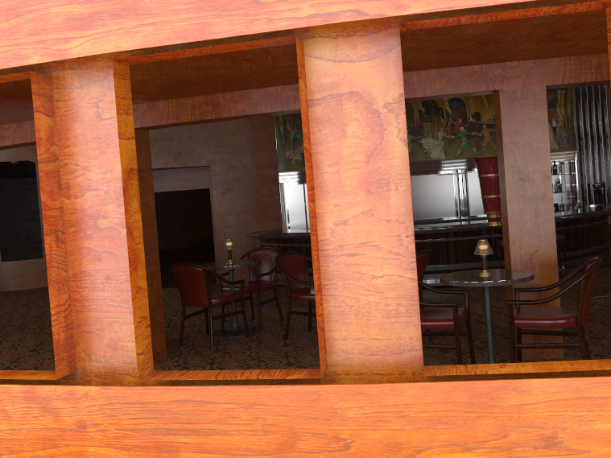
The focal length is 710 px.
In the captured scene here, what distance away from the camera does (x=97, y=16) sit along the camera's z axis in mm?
3062

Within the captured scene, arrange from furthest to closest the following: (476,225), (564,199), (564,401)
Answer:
1. (564,199)
2. (476,225)
3. (564,401)

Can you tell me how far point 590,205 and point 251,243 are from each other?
6.94 meters

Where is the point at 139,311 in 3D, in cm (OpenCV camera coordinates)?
(-76, 37, 325)

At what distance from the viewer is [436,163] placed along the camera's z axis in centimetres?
1489

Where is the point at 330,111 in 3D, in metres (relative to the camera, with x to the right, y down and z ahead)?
(0.11, -0.51, 3.10)

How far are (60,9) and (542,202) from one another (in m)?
3.74

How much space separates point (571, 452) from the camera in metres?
2.83

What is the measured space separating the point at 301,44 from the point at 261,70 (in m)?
1.85

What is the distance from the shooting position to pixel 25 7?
3.16 m

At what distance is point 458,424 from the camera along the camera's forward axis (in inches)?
114

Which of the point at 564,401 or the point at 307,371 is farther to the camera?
the point at 307,371

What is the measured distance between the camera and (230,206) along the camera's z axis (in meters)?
14.4

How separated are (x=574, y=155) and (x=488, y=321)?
1115 centimetres

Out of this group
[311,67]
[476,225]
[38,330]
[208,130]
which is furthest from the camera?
[208,130]

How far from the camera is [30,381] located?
356 cm

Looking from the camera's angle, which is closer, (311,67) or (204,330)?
(311,67)

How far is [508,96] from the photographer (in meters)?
5.37

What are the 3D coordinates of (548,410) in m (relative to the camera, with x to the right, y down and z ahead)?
(0.95, 0.71, 2.83)

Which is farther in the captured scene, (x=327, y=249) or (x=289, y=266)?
(x=289, y=266)

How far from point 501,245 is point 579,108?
5.06 metres

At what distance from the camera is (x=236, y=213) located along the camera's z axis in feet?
47.3

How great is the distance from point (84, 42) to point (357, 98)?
122 centimetres
